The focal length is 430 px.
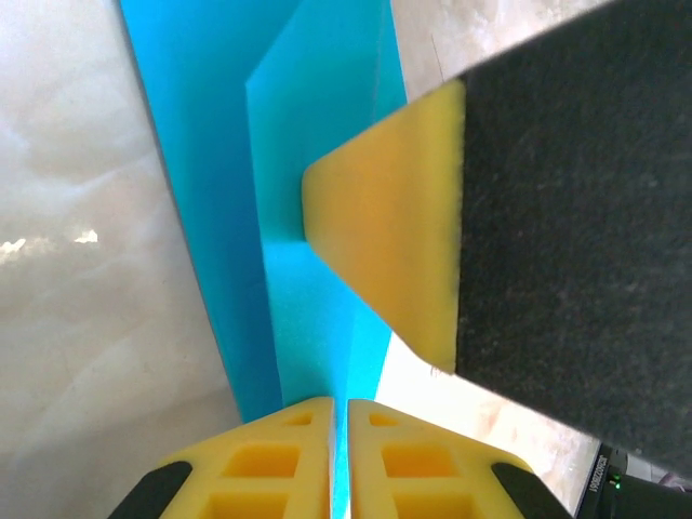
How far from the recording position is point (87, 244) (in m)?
0.075

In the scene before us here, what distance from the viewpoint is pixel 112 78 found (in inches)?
3.04

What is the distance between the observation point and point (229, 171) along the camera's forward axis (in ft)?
0.295

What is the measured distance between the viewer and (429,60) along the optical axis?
0.520 feet

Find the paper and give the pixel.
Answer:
(315, 130)

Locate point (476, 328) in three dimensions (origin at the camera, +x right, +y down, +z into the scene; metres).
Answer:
(0.014, 0.006, 0.042)

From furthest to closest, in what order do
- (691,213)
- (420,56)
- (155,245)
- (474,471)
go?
(420,56)
(155,245)
(474,471)
(691,213)

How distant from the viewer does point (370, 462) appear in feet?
0.210

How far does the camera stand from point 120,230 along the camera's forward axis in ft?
0.259

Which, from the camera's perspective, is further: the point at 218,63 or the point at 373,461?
the point at 218,63

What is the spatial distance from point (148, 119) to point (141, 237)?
2.3cm

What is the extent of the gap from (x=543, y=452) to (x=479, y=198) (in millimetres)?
285

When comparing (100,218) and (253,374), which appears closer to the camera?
(100,218)

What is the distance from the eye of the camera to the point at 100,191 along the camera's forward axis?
0.249 feet

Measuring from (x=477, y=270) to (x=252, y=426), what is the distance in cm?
5.4

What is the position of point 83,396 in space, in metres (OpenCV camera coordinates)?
(-0.045, 0.024, 0.075)

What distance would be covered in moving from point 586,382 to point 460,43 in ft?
0.573

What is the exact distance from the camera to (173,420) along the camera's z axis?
0.287 ft
